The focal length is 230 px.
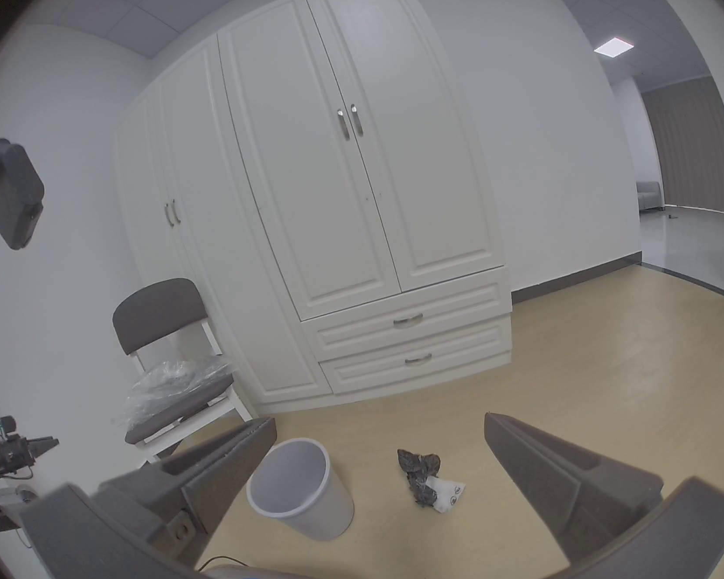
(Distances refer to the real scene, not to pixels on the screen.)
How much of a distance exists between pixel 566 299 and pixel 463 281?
1.008m

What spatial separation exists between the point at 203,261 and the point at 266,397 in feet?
2.256

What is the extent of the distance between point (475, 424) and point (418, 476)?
0.322 meters

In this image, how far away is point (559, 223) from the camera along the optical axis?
3.755 ft

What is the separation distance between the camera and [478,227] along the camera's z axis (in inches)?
27.71

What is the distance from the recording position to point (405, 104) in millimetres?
616

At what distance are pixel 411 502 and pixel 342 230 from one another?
0.855 m

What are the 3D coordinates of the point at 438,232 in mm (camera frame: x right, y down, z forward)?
(255, -194, 725)

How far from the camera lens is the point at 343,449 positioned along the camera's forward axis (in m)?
0.716

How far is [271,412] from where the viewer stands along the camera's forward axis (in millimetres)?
1021

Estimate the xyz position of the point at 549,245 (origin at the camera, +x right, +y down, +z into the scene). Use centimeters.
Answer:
(121.5, -31.0, 119.2)

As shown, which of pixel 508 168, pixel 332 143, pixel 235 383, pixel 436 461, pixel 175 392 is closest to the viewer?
pixel 436 461

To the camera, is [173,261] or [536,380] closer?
[536,380]

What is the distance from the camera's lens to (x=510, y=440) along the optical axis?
6.4 cm

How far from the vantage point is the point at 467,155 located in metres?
0.643

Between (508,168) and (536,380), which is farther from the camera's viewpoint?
(508,168)

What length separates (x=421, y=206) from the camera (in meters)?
0.708

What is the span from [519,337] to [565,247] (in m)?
0.801

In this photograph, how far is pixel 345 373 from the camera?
0.906m

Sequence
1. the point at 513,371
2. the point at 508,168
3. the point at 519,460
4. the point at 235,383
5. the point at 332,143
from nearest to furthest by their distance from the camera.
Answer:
1. the point at 519,460
2. the point at 332,143
3. the point at 513,371
4. the point at 235,383
5. the point at 508,168

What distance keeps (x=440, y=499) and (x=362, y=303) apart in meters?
0.649

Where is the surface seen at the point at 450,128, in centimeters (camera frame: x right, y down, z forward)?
(27.9, -52.9, 62.3)

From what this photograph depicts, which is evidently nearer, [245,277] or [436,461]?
[436,461]
